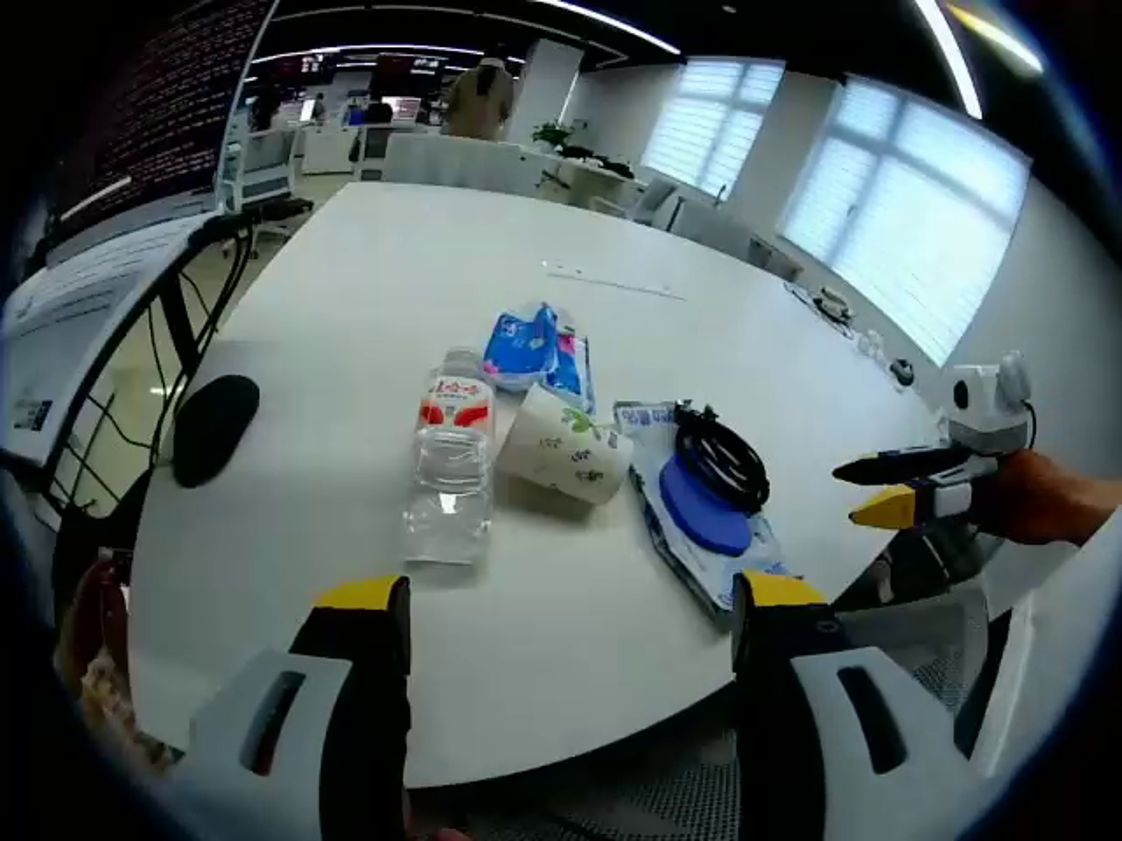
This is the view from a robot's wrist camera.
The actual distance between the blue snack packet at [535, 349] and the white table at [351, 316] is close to 0.207 m.
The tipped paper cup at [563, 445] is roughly 0.079 m across.
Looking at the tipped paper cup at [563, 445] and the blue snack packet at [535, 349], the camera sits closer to the tipped paper cup.
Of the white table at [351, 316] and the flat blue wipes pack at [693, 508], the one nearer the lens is the flat blue wipes pack.
